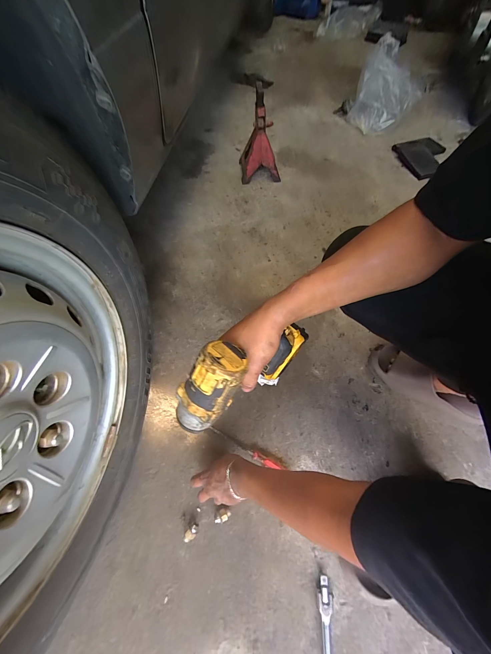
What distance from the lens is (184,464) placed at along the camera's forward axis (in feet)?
1.94

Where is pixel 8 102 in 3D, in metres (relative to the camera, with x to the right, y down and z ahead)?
(-0.201, -0.191, 0.219)

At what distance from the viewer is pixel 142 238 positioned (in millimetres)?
917

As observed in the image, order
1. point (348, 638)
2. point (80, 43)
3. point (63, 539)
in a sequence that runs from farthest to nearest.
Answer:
point (348, 638), point (63, 539), point (80, 43)

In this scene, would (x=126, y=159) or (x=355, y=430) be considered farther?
(x=355, y=430)

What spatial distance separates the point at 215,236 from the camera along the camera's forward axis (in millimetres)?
948

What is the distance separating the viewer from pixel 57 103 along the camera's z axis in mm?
362

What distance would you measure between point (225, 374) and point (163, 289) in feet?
2.09

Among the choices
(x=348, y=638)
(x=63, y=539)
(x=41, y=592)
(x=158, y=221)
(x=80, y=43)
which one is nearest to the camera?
(x=80, y=43)

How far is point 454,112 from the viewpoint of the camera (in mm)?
1314

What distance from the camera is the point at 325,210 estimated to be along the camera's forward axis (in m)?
1.03

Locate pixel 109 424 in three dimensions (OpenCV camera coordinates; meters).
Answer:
(-0.245, 0.176, 0.463)

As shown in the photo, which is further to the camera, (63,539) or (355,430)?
(355,430)

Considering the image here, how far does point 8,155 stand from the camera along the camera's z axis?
8.39 inches

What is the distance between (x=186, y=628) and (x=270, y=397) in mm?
446

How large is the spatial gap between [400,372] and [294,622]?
1.755ft

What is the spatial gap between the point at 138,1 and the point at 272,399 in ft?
2.42

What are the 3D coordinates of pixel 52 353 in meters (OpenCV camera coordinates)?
(-0.222, 0.031, 0.296)

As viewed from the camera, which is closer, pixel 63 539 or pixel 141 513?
pixel 63 539

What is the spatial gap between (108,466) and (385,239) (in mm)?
560

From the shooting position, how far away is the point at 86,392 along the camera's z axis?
365 millimetres

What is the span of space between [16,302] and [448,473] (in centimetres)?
82.8

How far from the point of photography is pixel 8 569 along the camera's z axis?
270 millimetres
